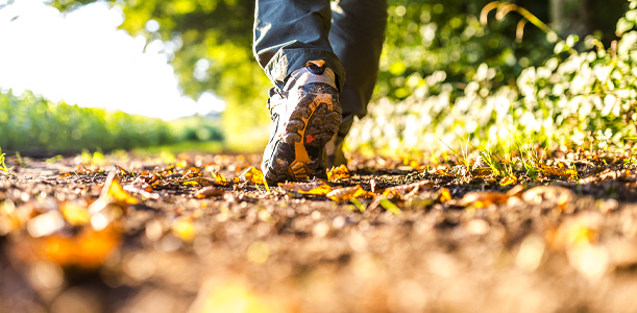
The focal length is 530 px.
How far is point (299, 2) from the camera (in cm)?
110.0
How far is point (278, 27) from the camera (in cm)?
107.9
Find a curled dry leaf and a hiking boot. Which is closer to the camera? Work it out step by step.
Curled dry leaf: pixel (78, 247), depth: about 50.5 cm
Hiking boot: pixel (301, 124), depth: about 99.2 cm
Comparison: 50.5 < 99.2
Answer: curled dry leaf
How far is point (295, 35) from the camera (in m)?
1.073
